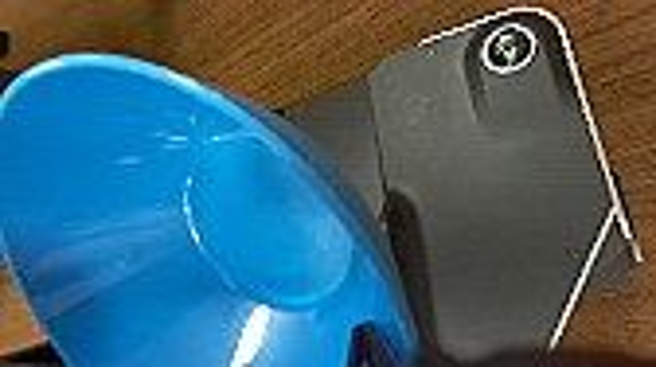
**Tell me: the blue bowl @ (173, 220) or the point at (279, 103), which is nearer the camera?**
the blue bowl @ (173, 220)

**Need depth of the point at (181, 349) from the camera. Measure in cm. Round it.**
17 cm

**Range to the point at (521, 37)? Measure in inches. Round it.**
16 in

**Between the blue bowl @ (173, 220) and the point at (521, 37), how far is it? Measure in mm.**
413 mm

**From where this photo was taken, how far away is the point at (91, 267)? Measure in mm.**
159 mm

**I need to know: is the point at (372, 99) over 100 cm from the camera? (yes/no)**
no

